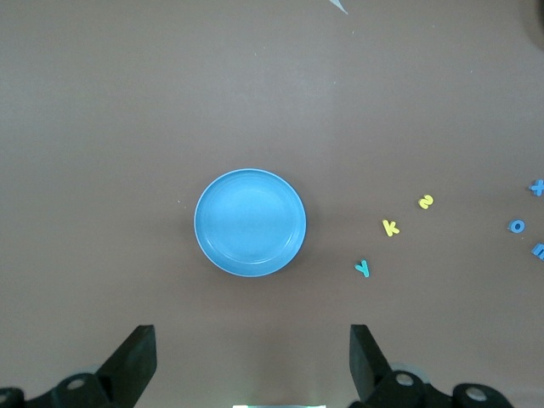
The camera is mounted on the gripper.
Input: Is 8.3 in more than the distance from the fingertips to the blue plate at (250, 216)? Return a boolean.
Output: False
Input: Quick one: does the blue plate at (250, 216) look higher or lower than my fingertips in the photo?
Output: Higher
